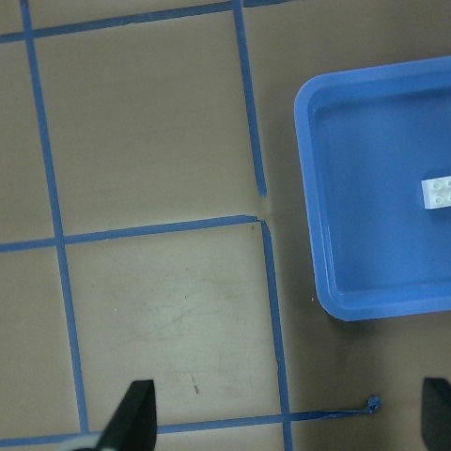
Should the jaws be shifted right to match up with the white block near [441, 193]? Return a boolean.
true

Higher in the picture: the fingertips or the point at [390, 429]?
In the picture, the fingertips appear higher than the point at [390, 429].

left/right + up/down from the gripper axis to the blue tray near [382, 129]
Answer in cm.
You'd move 12.7 centimeters to the right and 13.0 centimeters up.

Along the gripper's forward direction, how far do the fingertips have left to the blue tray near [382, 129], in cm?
35.1 centimeters more.

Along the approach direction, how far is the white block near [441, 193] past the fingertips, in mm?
Approx. 326 millimeters.

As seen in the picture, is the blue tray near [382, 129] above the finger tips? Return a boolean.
True.

